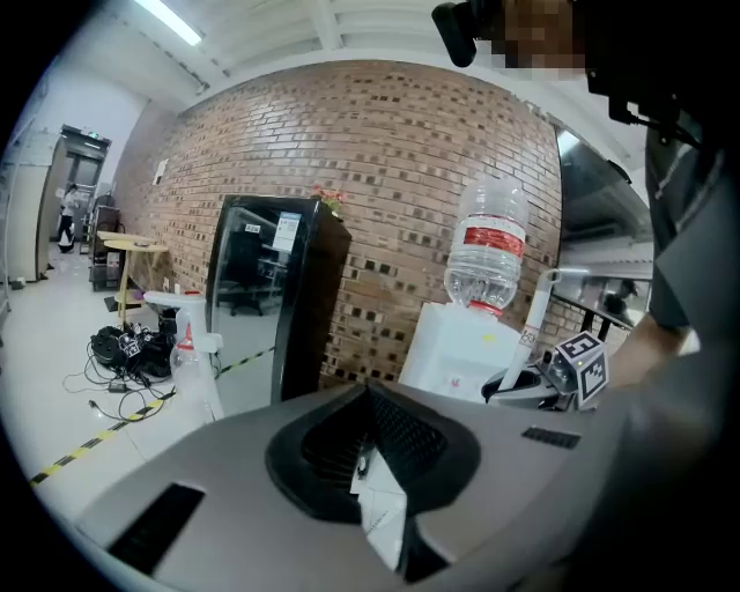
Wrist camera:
> At which pixel can you see the brick wall, and how far away, in millimeters?
(382, 175), 805 mm
> Note to self: check how much farther point (493, 162) is from the camera than point (248, 318). No need to be exact. Reply in plain English.
243 mm behind.
